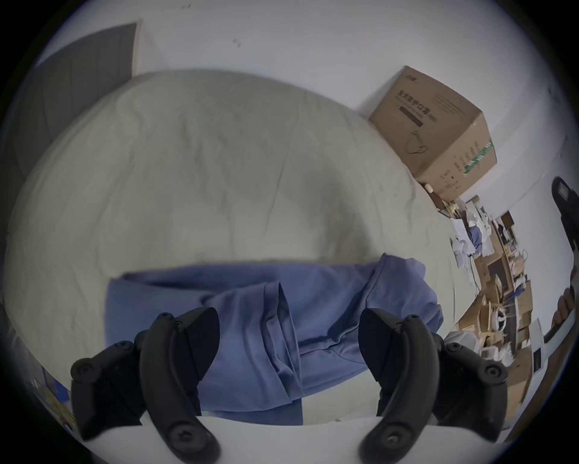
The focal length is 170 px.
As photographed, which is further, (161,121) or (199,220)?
(161,121)

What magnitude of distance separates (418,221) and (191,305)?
565 mm

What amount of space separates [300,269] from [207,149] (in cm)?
25.0

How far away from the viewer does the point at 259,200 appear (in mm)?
243

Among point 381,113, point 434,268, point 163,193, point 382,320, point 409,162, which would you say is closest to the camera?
point 382,320

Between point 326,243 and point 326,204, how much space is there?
8.0 cm

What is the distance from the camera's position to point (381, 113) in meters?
0.825

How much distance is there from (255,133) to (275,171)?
12.7 centimetres

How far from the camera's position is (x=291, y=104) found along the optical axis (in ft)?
1.647

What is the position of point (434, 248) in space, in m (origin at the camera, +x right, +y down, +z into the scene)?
(0.439, 0.047, 0.399)

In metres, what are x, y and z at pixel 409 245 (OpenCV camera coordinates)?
(0.283, 0.029, 0.341)

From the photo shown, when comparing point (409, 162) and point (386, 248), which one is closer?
point (386, 248)

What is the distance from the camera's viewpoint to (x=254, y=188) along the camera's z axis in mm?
251

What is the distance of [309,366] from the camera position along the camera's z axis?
5.97 inches

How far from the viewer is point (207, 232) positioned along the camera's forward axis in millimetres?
193

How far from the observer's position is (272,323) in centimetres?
15.8

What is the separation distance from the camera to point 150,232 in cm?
16.3

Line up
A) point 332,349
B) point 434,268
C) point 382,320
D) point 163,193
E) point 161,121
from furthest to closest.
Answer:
point 434,268, point 161,121, point 163,193, point 332,349, point 382,320

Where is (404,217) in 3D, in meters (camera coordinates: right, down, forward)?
(0.305, -0.040, 0.391)

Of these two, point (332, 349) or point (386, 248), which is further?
point (386, 248)

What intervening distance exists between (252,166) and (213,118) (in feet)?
0.614

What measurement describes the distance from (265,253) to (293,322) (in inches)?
3.46

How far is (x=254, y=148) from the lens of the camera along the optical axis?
0.298 meters
